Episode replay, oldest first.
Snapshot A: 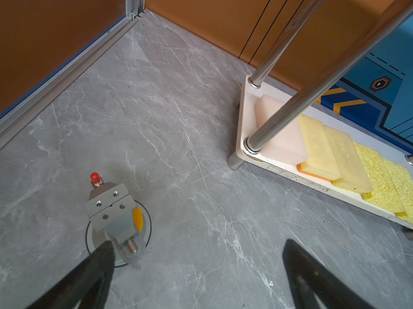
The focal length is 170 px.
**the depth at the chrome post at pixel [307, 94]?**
I'd say 18.7 centimeters.

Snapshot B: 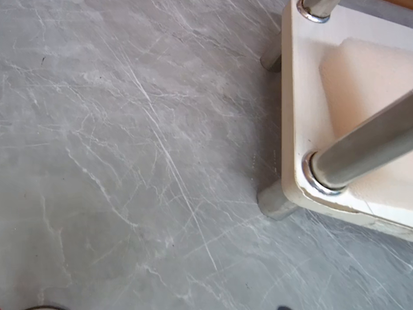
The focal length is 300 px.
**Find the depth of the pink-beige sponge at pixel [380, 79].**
I'd estimate 23.7 centimeters.

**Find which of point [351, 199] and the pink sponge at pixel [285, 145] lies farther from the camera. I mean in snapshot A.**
Point [351, 199] is farther.

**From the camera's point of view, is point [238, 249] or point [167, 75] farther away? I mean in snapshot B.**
It's point [167, 75].

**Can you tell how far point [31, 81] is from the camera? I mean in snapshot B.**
About 24.3 centimeters from the camera.

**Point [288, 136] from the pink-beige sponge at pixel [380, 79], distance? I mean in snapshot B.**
About 6.8 centimeters.

